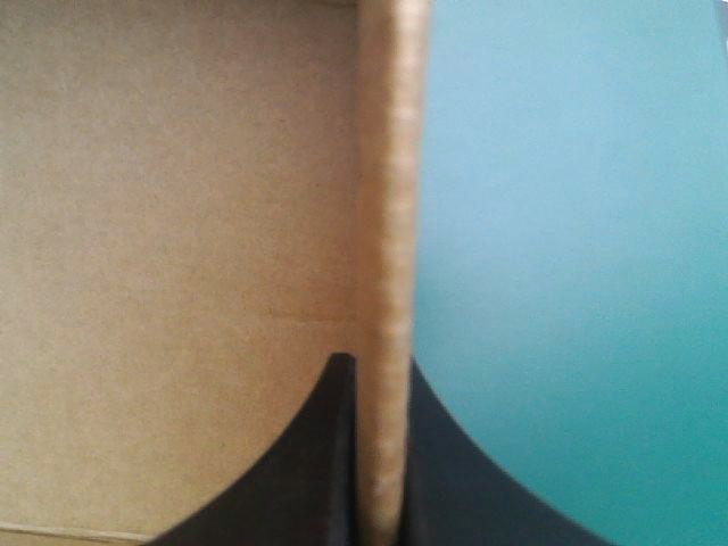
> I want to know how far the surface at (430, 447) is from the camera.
Roughly 8.2 centimeters from the viewpoint.
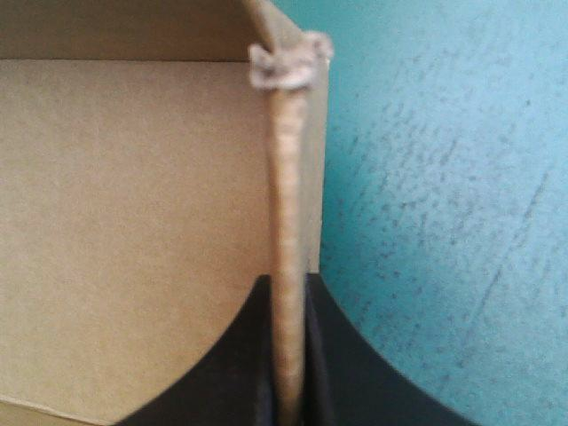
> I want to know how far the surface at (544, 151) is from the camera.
Roughly 22.4 centimeters from the viewpoint.
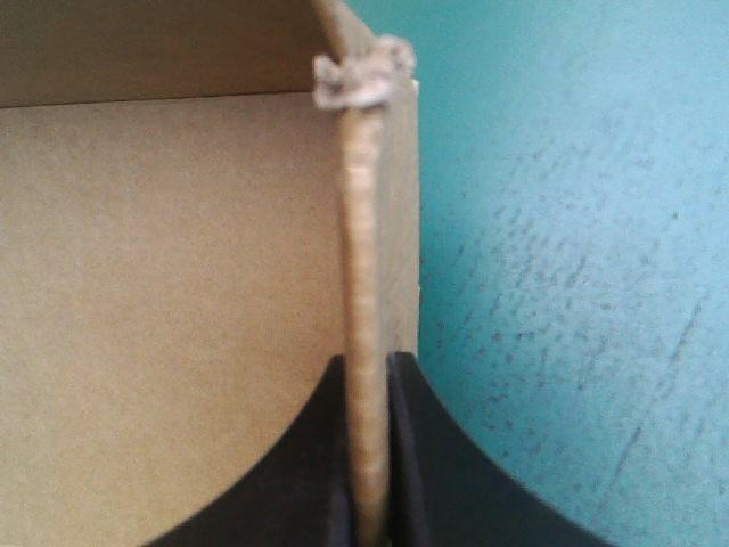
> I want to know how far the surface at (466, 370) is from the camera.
Roughly 24.8 centimeters from the viewpoint.
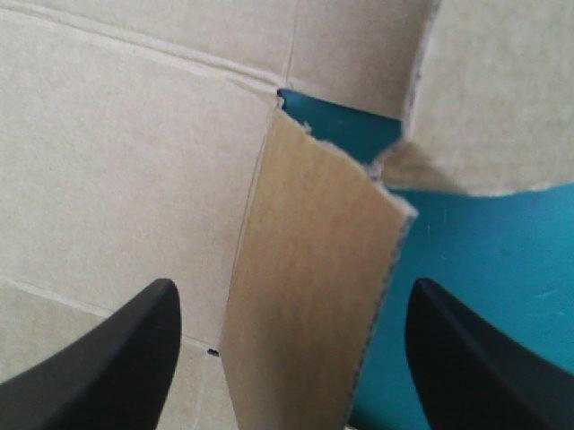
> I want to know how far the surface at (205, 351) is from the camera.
Roughly 18.1 centimeters from the viewpoint.
